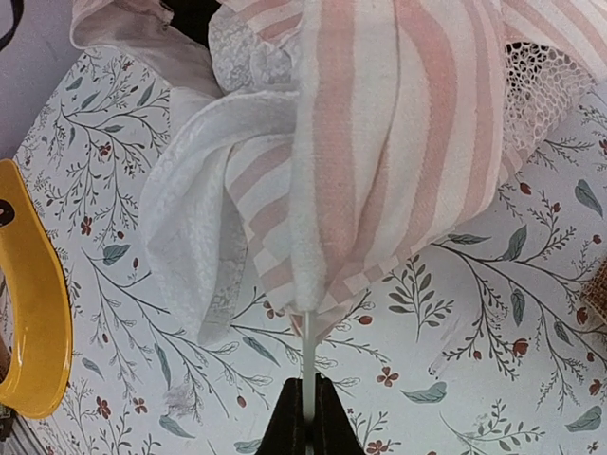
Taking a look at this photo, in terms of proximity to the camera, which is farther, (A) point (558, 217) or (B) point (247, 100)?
(A) point (558, 217)

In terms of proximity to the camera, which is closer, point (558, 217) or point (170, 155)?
point (170, 155)

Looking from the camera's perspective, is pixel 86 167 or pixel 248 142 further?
pixel 86 167

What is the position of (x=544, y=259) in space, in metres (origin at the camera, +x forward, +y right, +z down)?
(0.171, 0.156, 0.022)

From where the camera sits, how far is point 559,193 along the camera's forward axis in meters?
0.177

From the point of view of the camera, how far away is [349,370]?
18.3cm

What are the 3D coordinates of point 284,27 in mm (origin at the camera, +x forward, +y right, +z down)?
(160, -12, -112)

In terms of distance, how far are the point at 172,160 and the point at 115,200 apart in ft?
0.504

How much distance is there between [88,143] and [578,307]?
0.444 m

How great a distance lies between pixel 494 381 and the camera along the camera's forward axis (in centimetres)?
16.1

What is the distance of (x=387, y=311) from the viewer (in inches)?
7.33

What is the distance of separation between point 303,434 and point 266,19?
0.632 feet

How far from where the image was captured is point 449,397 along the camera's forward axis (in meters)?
0.166

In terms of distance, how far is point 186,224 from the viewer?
0.488 feet

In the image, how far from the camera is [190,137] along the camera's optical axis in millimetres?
133

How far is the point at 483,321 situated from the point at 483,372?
0.032 meters

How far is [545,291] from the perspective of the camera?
16.6 cm
